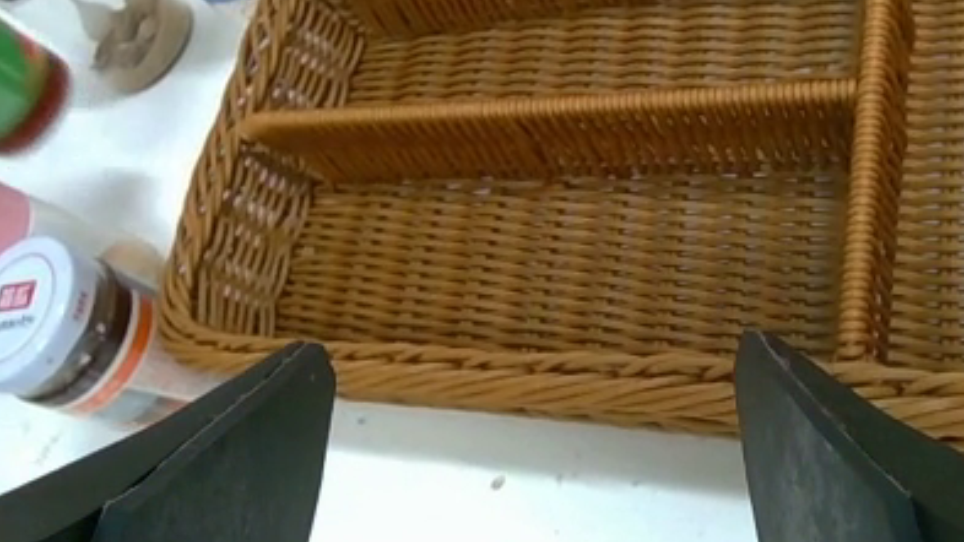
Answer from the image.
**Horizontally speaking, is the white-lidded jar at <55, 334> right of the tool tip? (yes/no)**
No.

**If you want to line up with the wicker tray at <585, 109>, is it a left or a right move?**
Right.

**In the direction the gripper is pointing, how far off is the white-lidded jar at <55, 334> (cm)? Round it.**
12 centimeters.

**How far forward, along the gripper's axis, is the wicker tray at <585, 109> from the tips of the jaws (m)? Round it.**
0.17 meters.

